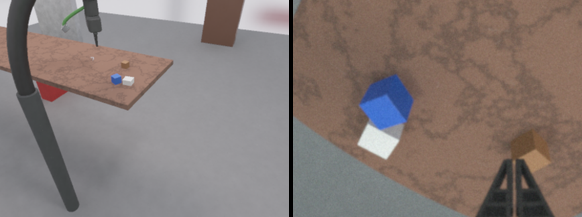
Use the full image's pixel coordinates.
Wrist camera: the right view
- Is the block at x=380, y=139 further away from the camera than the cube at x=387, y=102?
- Yes
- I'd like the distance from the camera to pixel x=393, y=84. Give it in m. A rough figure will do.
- 0.28 meters
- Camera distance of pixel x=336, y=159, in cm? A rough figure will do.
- 204 centimeters
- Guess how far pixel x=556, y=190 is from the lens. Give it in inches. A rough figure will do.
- 15 inches
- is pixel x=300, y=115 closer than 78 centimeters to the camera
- Yes
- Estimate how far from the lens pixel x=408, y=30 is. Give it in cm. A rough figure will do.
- 26 centimeters
